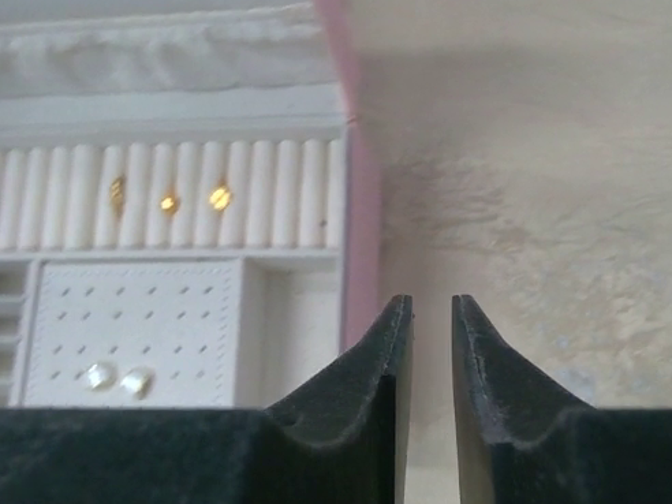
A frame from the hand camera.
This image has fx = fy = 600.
Query: What's the camera depth reading for the spot at pixel column 465, row 288?
Result: 341 mm
Query: Need depth of the spot at pixel column 26, row 339 from the camera.
Result: 312 mm
Query: What distance is the spot at pixel column 410, row 135 from the camera at?
Result: 369 mm
Query: How far back from the spot at pixel column 323, row 47 is the spot at pixel column 22, row 241 along the optical axis?
Result: 60 mm
